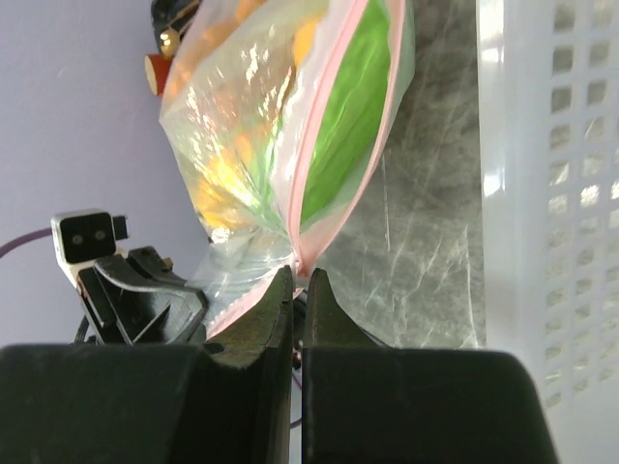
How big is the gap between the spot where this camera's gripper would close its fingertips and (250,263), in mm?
61

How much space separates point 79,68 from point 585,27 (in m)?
0.716

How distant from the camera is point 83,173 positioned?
0.646 m

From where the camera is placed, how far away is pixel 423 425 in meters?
0.029

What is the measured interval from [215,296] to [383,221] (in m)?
0.156

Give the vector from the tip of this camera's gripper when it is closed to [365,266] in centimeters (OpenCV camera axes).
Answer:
(5.2, 1.7, 21.9)

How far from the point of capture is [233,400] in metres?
0.048

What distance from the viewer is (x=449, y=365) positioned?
33 mm

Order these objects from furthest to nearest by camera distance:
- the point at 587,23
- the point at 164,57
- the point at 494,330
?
the point at 164,57, the point at 494,330, the point at 587,23

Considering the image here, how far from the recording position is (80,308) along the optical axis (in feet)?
2.275

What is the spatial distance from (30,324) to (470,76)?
774 millimetres

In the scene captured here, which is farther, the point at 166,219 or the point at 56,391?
the point at 166,219

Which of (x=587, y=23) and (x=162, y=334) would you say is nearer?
(x=587, y=23)

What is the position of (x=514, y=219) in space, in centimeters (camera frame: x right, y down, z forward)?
(5.8, -0.3, 11.2)

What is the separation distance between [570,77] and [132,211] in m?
0.726

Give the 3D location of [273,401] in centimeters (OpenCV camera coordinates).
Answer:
(-0.7, 2.8, 6.1)

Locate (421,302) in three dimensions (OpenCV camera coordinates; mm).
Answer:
(87, 60, 317)

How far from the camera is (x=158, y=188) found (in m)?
0.718

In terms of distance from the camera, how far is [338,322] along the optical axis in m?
0.090

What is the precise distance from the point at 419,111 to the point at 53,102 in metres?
0.612

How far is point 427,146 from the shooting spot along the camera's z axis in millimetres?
263

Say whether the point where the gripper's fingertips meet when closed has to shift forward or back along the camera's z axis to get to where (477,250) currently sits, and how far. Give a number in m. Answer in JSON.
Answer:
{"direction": "forward", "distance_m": 0.105}

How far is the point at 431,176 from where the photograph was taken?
0.877ft

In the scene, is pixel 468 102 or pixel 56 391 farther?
pixel 468 102

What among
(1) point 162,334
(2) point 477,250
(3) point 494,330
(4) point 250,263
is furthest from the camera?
(1) point 162,334

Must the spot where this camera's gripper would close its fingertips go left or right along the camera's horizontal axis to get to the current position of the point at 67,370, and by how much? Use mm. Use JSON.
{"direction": "left", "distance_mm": 16}

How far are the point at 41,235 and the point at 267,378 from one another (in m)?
0.736
